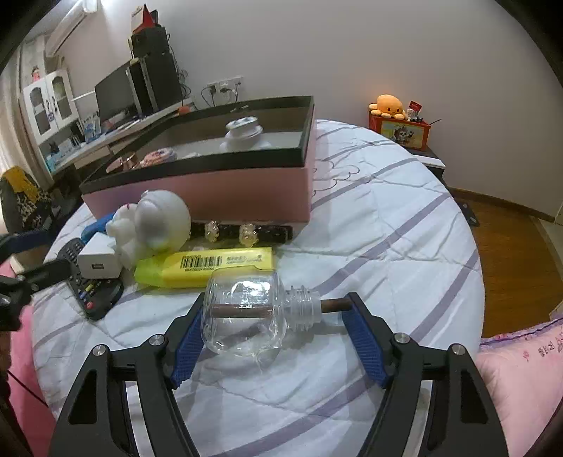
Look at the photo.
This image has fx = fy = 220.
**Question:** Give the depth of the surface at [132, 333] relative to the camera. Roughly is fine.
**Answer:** The camera is 11 centimeters from the surface at [132, 333].

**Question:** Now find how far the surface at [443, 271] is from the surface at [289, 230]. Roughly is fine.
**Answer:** Somewhere around 11 centimeters.

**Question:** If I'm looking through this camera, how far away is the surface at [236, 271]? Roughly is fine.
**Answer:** It's 12 centimeters away.

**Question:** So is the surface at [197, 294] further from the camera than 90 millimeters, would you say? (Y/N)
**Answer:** Y.

